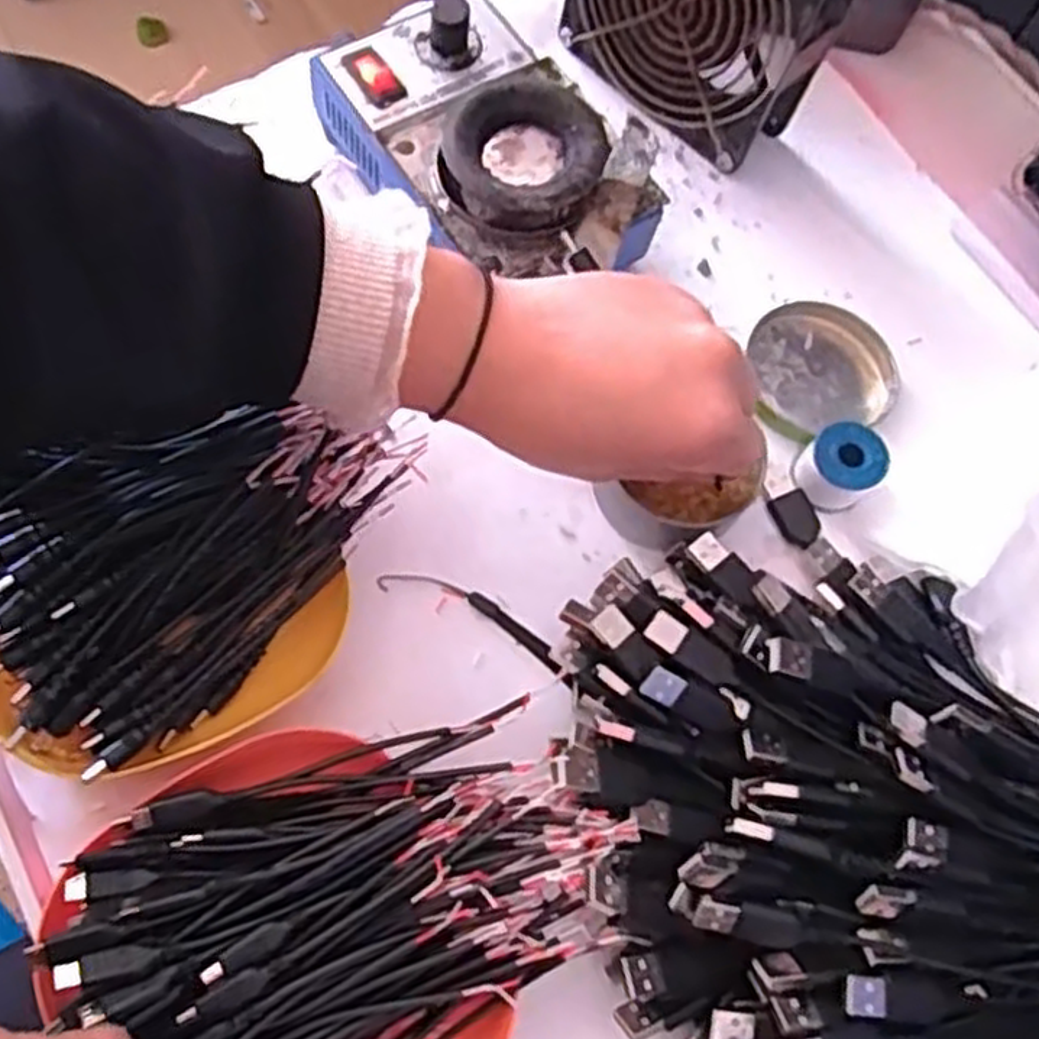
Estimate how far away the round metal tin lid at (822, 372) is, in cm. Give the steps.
Edges: (753, 372), (897, 372)
Actual size ≈ 6.4 cm
Apparent size = 897 - 753 = 144 px
Focal length ≈ 980 px
Distance = focal length * actual size / apparent size = 980 * 6.4 / 144 = 43.6 cm
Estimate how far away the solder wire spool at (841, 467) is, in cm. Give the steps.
Edges: (808, 500), (880, 434)
Actual size ≈ 4.0 cm
Apparent size = sqrt((880 - 808)^2 + (500 - 434)^2) = 98 px
Distance = focal length * actual size / apparent size = 980 * 4.0 / 98 = 40.0 cm
